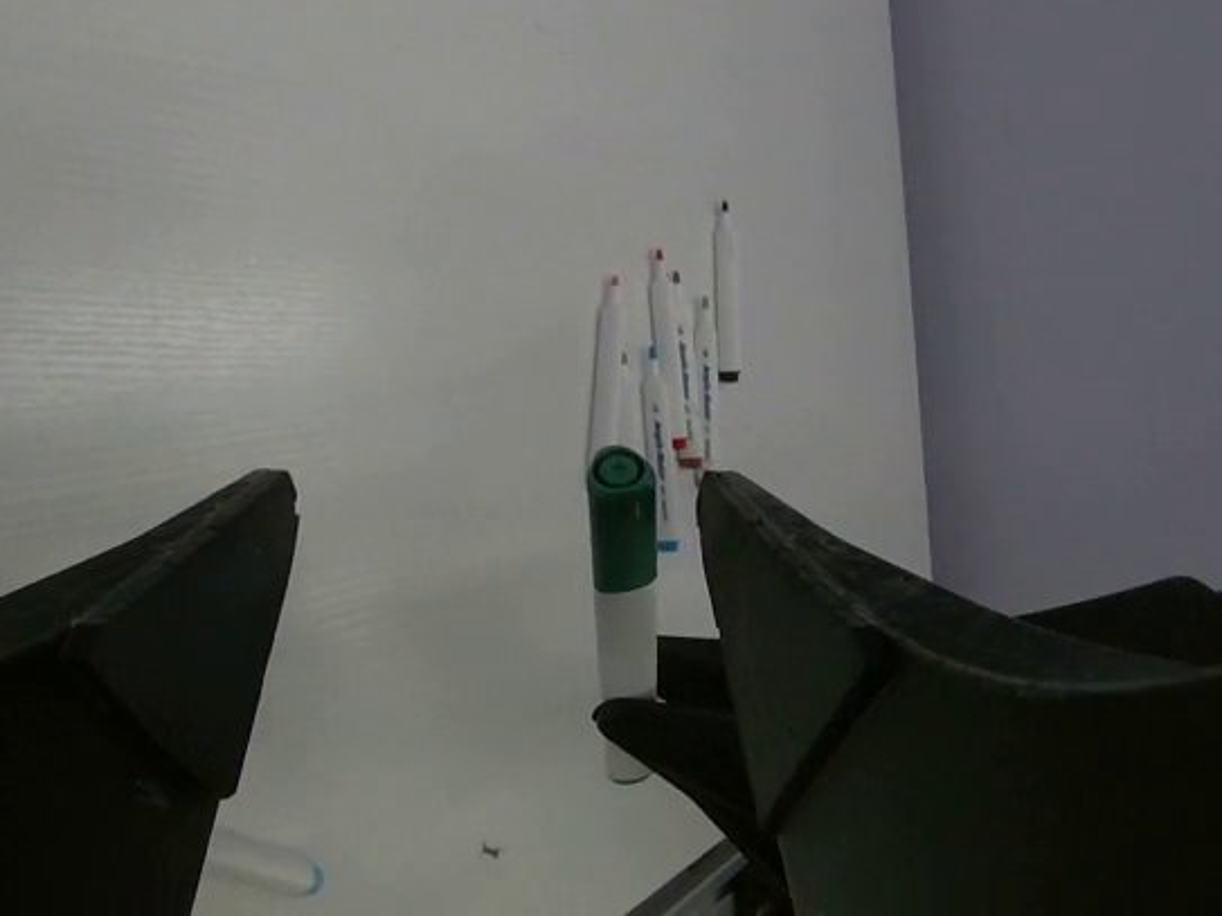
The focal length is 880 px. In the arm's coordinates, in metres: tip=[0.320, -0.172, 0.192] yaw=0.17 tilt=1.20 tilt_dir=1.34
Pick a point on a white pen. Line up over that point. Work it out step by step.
White pen: pixel (725, 246)
Going straight down, the gripper lands at: (106, 497)
Error right in the picture ≈ 0.353 m
Error up in the picture ≈ 0.154 m
Picture right, in the arm's axes = (cos(yaw), sin(yaw)) = (cos(0.17), sin(0.17)) = (0.986, 0.169)
Picture up, in the arm's axes = (-sin(yaw), cos(yaw)) = (-0.169, 0.986)
Move = error right · picture right + error up · picture up = 0.353 · (0.986, 0.169) + 0.154 · (-0.169, 0.986) = (0.322, 0.212) m
New position = tip + move = (0.320, -0.172) + (0.322, 0.212) = (0.642, 0.040) m
Length of the move = √(0.322² + 0.212²) = 0.386 m
Lined up before the move (within 0.02 m)? 0.386 ≥ 0.02, so no
